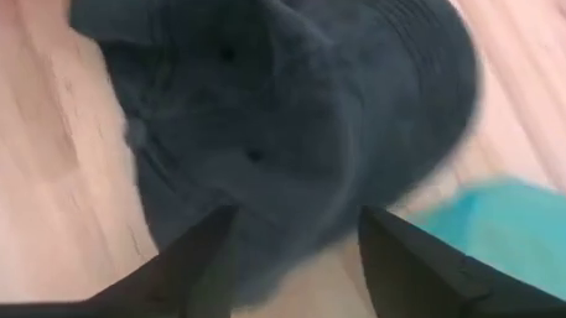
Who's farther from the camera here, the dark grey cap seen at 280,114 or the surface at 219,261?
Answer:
The dark grey cap seen at 280,114 lies farther out.
